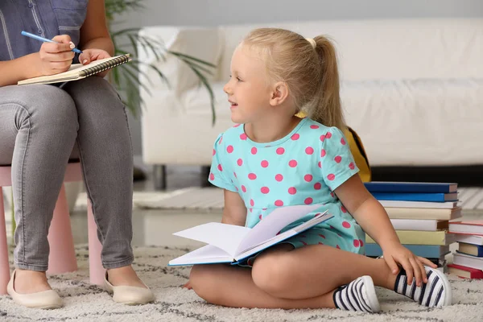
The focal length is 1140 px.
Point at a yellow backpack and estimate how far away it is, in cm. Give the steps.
Pixel: (357, 152)
Edges: (300, 113), (370, 179)
Apparent span = √((370 − 300)² + (179 − 113)²) = 96 px
Actual span ≈ 23.4 cm
Depth = focal length × actual span ÷ apparent span = 1140 × 23.4 ÷ 96 = 277.9 cm
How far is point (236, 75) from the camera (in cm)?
227.2
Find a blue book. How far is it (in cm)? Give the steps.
Pixel: (247, 237)
Edges: (170, 261), (332, 216)
Apparent span = √((332 − 170)² + (261 − 216)²) = 168 px
Actual span ≈ 31.4 cm
Depth = focal length × actual span ÷ apparent span = 1140 × 31.4 ÷ 168 = 213.1 cm
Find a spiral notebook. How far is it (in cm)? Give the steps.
Pixel: (80, 71)
Edges: (18, 84), (130, 59)
Apparent span = √((130 − 18)² + (84 − 59)²) = 115 px
Actual span ≈ 22.6 cm
Depth = focal length × actual span ÷ apparent span = 1140 × 22.6 ÷ 115 = 224.0 cm
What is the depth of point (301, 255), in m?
2.118
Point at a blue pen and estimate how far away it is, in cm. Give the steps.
Pixel: (46, 40)
Edges: (21, 32), (81, 52)
Apparent span = √((81 − 21)² + (52 − 32)²) = 63 px
Actual span ≈ 13.0 cm
Depth = focal length × actual span ÷ apparent span = 1140 × 13.0 ÷ 63 = 235.2 cm
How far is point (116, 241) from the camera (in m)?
2.323
